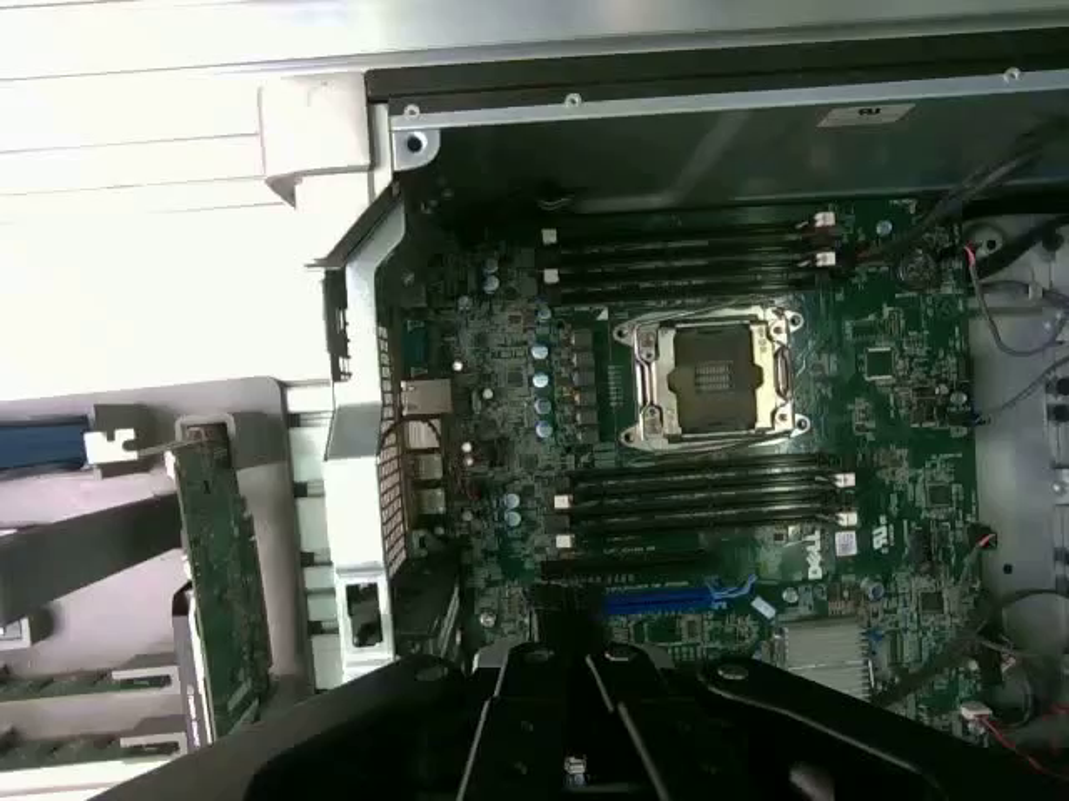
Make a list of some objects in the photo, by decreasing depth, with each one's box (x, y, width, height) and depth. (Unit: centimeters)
1. black cable: [975, 214, 94, 66]; 37.1 cm
2. black cable: [872, 589, 197, 117]; 35.7 cm
3. black RAM slot: [565, 481, 263, 40]; 35.5 cm
4. black RAM slot: [568, 452, 274, 32]; 35.4 cm
5. green computer motherboard: [388, 200, 589, 498]; 35.4 cm
6. black RAM slot: [573, 494, 267, 42]; 35.3 cm
7. black RAM slot: [571, 464, 261, 38]; 35.3 cm
8. silver CPU socket: [613, 305, 197, 147]; 35.2 cm
9. black RAM slot: [556, 274, 262, 31]; 35.2 cm
10. black RAM slot: [558, 257, 254, 30]; 35.1 cm
11. black RAM slot: [553, 247, 262, 30]; 35.1 cm
12. black RAM slot: [555, 222, 280, 35]; 35.0 cm
13. green circuit board card: [174, 424, 97, 314]; 31.4 cm
14. black cable: [860, 117, 209, 145]; 27.6 cm

